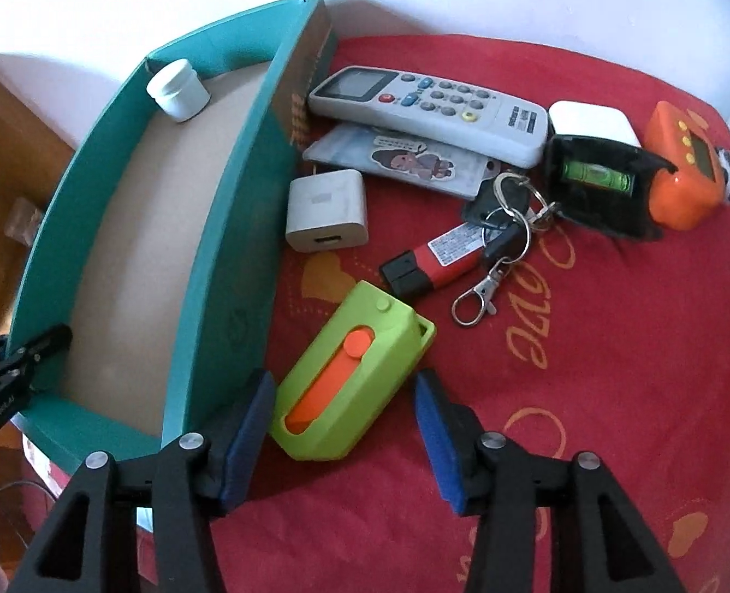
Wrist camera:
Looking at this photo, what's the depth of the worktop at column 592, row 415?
~10.8 centimetres.
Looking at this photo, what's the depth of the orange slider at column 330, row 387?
~11.0 centimetres.
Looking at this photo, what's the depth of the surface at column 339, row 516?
~11.4 centimetres.
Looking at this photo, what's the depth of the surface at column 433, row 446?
~9.1 centimetres.
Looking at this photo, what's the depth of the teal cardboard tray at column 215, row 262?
~9.9 centimetres.
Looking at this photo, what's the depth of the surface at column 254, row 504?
~12.1 centimetres.
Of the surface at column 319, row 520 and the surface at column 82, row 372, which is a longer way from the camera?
The surface at column 82, row 372.
